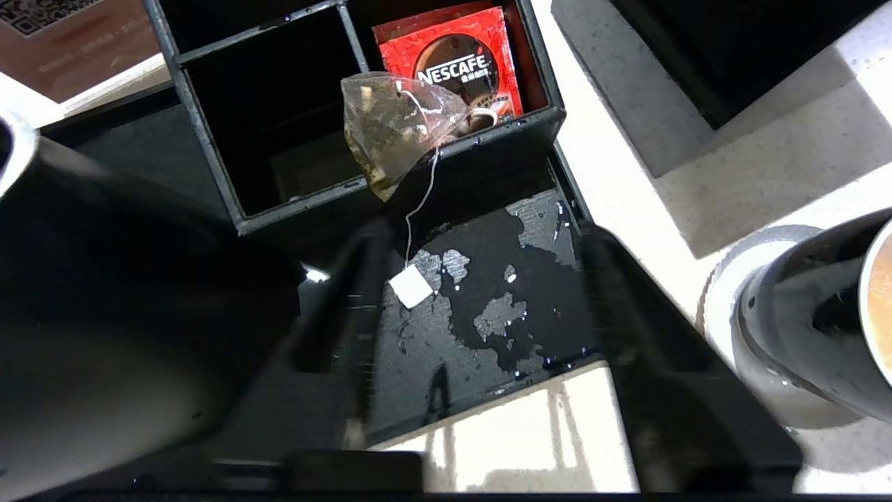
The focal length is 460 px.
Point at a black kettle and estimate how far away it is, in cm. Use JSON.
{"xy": [104, 300], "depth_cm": 13.5}
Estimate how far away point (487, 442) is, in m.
0.252
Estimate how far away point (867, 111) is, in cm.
27.1
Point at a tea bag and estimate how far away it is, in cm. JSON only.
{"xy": [394, 130], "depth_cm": 19.3}
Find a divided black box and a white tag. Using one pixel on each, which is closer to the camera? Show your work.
Divided black box: at (278, 209), depth ≈ 20.9 cm
White tag: at (412, 287), depth ≈ 25.9 cm
Depths: 20.9 < 25.9
Closer to the camera: divided black box
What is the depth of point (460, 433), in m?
0.253
